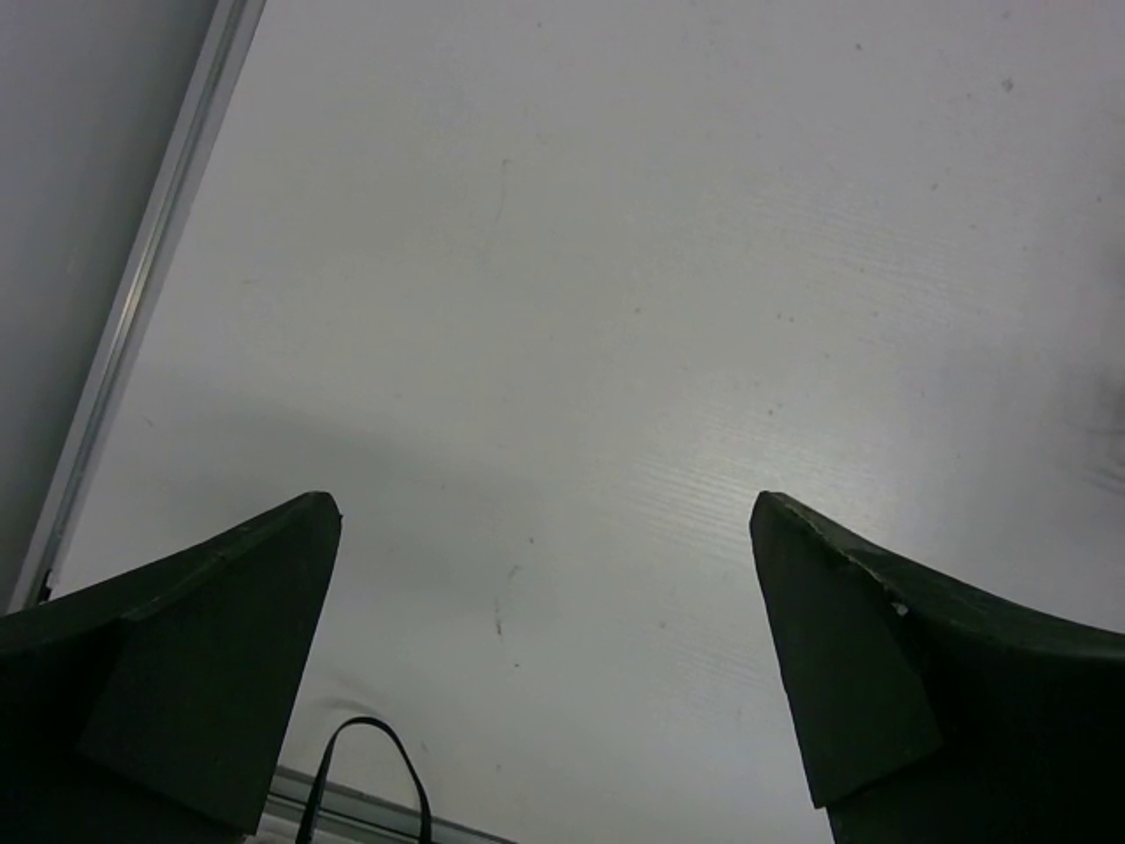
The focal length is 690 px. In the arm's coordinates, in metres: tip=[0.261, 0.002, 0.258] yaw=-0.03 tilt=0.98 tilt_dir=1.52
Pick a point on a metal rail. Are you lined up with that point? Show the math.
Metal rail: pixel (143, 299)
Going straight down, the gripper lands at: (552, 502)
Gap right in the picture ≈ -0.251 m
Gap up in the picture ≈ 0.126 m
Picture right, in the arm's axes = (cos(yaw), sin(yaw)) = (cos(-0.03), sin(-0.03)) = (1.000, -0.030)
Picture up, in the arm's axes = (-sin(yaw), cos(yaw)) = (0.030, 1.000)
Move = gap right × picture right + gap up × picture up = -0.251 × (1.000, -0.030) + 0.126 × (0.030, 1.000) = (-0.247, 0.134) m
New position = tip + move = (0.261, 0.002) + (-0.247, 0.134) = (0.014, 0.136) m
Distance to move = √((-0.247)² + 0.134²) = 0.281 m
Lined up (within 0.02 m)? 0.281 ≥ 0.02, so no
